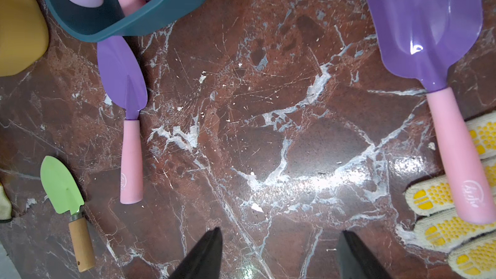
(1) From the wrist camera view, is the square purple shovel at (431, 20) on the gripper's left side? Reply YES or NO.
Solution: NO
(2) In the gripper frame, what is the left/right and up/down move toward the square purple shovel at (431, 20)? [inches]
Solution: 4.7 right and 3.1 up
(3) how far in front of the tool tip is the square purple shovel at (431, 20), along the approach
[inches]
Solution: 4.7
